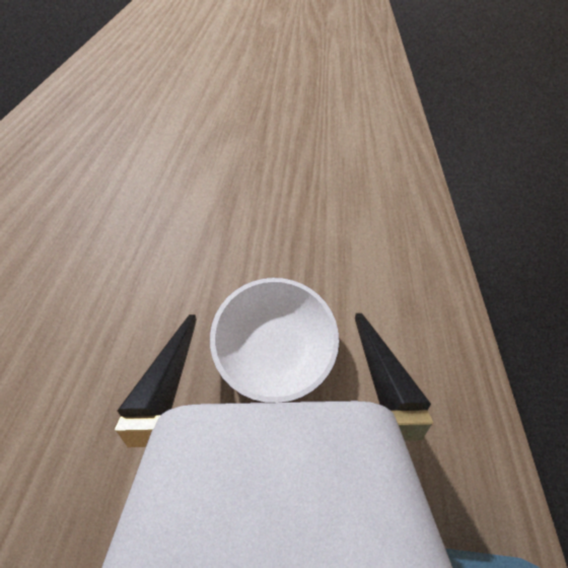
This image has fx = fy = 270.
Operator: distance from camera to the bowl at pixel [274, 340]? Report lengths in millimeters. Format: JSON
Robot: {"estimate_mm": 190}
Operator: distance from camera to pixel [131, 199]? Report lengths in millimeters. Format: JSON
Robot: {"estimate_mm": 254}
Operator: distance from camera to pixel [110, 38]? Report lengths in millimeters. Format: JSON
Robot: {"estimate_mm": 420}
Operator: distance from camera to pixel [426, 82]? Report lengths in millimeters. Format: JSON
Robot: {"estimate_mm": 1764}
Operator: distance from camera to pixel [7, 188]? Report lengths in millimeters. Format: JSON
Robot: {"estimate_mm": 253}
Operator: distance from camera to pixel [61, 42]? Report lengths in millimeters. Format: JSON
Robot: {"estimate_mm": 1770}
